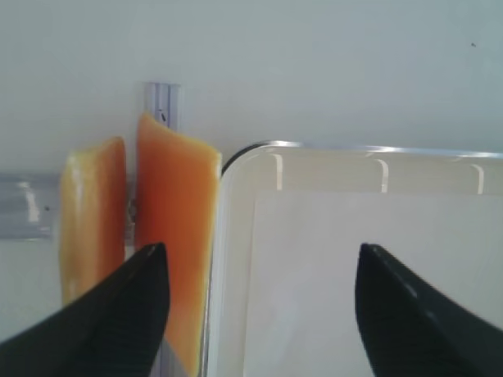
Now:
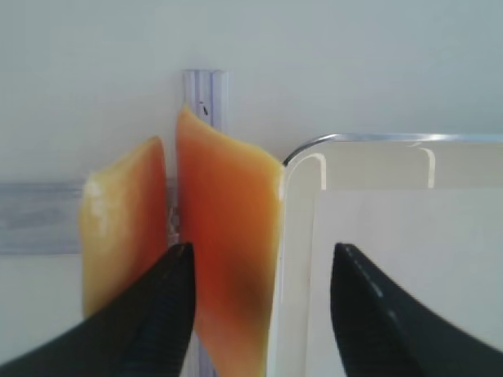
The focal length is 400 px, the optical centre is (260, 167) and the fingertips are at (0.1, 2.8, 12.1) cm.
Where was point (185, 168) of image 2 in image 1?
[143, 164]
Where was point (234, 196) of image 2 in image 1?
[183, 180]
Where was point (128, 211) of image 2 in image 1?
[98, 186]
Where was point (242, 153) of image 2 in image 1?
[190, 146]
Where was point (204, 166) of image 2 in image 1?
[160, 160]
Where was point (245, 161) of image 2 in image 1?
[192, 152]
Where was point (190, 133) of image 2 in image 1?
[149, 134]
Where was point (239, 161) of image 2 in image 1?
[188, 152]
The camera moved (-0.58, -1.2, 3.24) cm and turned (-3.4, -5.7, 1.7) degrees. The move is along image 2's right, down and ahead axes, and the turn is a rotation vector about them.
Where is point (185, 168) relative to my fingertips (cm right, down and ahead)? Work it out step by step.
Match in image 1: (143, 164)
Lens distortion: small
Corrected for the turn = (143, 164) rotated by (3.4, 5.7, -1.7) degrees = (185, 143)
Shift in y = 143 - 168 = -25 px
Pixels from centre = 143 - 167 = -24 px
Depth = (focal length · move down - pixels from centre · move ahead) / shift = (400 · (-1.2) - (-24) · 3.24) / (-25) = (-480 - (-77.76)) / (-25) = -402.24 / (-25) = 16.1 cm
Right of the camera = (x - centre x) · depth / focal length = (185 - 260) · 16.1 / 400 = -3.0 cm
Down from the camera = (y - centre y) · depth / focal length = (168 - 167) · 16.1 / 400 = 0.0 cm
From the fingertips = (right, down, depth) - fingertips = (-3.0, 0.0, 16.1) - (0.1, 2.8, 12.1) = (-3.1, -2.8, 4.0) cm
Would the fingertips close on that exact spot? no
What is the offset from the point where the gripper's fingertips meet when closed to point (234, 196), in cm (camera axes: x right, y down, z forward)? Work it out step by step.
Match in image 1: (183, 180)
Lens distortion: small
Corrected for the turn = (183, 180) rotated by (3.4, 5.7, -1.7) degrees = (224, 158)
Shift in y = 158 - 196 = -38 px
Pixels from centre = 158 - 167 = -9 px
Depth = (focal length · move down - pixels from centre · move ahead) / shift = (400 · (-1.2) - (-9) · 3.24) / (-38) = (-480 - (-29.16)) / (-38) = -450.84 / (-38) = 11.9 cm
Right of the camera = (x - centre x) · depth / focal length = (234 - 260) · 11.9 / 400 = -0.8 cm
Down from the camera = (y - centre y) · depth / focal length = (196 - 167) · 11.9 / 400 = 0.9 cm
From the fingertips = (right, down, depth) - fingertips = (-0.8, 0.9, 11.9) - (0.1, 2.8, 12.1) = (-0.9, -1.9, -0.2) cm
Would the fingertips close on that exact spot? no
